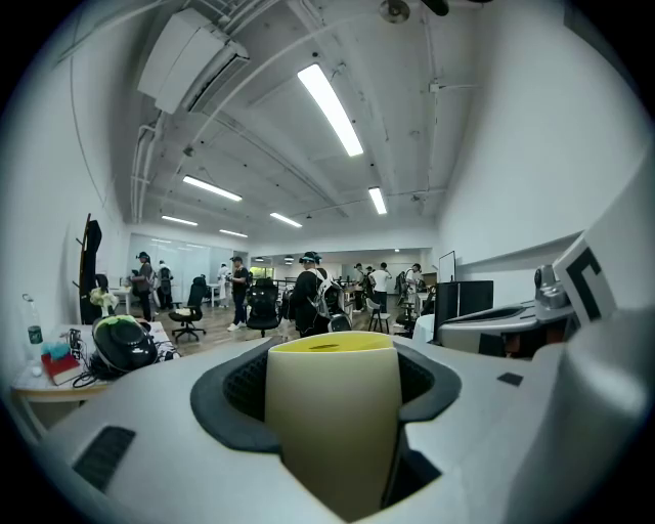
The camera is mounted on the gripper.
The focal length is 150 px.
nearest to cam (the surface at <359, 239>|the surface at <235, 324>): The surface at <235, 324>.
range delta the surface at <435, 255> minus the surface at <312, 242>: -186 cm.
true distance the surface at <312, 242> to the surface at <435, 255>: 417 cm.
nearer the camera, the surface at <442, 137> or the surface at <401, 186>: The surface at <442, 137>.
